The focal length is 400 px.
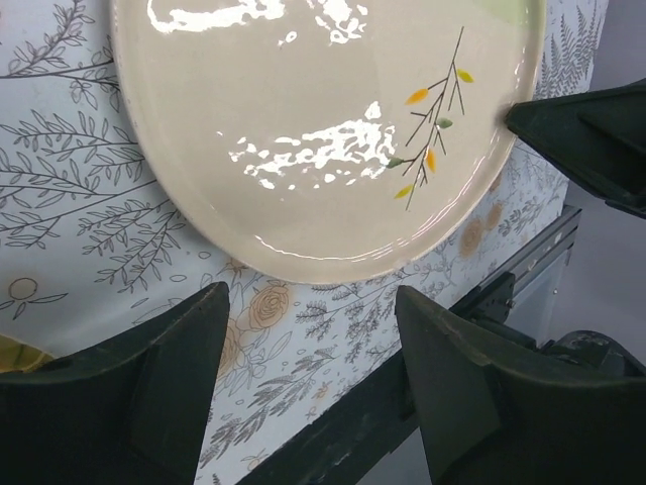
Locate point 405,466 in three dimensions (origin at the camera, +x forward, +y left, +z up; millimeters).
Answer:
(435, -100, -244)

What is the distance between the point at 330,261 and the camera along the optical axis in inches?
8.01

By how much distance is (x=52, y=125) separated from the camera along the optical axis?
129 mm

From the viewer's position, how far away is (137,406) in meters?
0.07

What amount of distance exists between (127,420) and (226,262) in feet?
0.41

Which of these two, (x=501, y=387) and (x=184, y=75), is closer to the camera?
(x=501, y=387)

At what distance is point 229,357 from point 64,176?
0.396 ft

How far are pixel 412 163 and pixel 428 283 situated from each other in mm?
151

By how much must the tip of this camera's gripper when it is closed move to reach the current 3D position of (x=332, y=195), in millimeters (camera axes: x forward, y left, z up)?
(44, -10, 43)

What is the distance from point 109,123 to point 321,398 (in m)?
0.22

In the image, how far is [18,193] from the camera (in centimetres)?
12.9

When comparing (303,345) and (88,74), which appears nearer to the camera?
(88,74)

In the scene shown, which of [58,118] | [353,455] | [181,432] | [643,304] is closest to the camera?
[181,432]

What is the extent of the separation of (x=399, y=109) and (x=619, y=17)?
41.4 cm

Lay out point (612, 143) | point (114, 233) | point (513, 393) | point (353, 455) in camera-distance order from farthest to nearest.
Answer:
point (353, 455) > point (612, 143) > point (114, 233) > point (513, 393)

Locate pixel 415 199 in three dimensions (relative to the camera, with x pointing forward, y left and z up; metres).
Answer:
(0.218, -0.055, 0.026)

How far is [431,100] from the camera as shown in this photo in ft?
0.66

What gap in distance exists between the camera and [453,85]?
0.667 feet

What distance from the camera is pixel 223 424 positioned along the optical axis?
0.740 ft

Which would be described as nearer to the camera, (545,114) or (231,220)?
(231,220)

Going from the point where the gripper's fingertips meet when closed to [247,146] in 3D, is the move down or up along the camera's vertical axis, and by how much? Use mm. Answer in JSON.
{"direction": "up", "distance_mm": 59}

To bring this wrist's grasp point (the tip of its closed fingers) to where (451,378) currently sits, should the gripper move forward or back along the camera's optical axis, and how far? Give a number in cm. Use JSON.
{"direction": "back", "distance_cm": 5.9}

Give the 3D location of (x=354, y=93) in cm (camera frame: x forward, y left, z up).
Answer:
(18.2, -1.8, 7.0)

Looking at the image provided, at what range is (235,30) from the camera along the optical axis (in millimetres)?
147

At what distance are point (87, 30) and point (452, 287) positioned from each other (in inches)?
13.07

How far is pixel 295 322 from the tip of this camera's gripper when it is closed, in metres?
0.09

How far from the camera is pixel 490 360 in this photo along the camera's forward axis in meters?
0.08
